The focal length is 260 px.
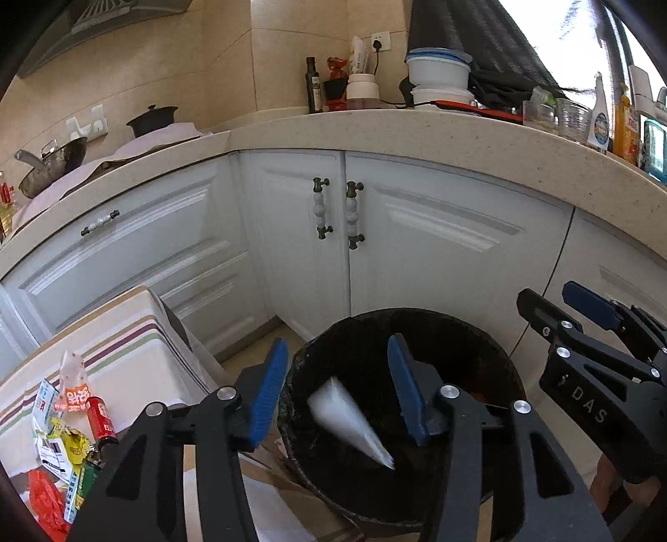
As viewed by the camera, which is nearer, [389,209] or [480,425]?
[480,425]

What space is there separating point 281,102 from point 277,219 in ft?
1.42

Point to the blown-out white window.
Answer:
(554, 37)

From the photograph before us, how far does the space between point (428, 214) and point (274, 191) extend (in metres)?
0.39

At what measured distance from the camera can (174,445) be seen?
6.0 centimetres

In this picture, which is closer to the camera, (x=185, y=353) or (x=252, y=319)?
(x=185, y=353)

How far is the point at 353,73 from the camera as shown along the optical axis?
0.69 m

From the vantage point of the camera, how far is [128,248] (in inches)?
19.31

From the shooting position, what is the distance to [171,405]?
15.7cm

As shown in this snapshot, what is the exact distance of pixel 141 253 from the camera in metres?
0.53

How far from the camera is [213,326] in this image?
78.6 cm

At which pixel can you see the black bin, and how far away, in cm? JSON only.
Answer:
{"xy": [417, 479], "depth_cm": 27.0}

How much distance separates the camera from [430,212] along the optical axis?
32.1 cm

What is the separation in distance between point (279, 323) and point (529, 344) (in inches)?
35.27

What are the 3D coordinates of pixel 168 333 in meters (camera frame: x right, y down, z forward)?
(-0.222, 0.072, 0.280)

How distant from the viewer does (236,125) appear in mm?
753

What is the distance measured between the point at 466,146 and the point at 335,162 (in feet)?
0.76

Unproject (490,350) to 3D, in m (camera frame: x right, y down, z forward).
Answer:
(0.195, 0.089, 0.274)

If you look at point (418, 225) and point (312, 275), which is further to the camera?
point (312, 275)
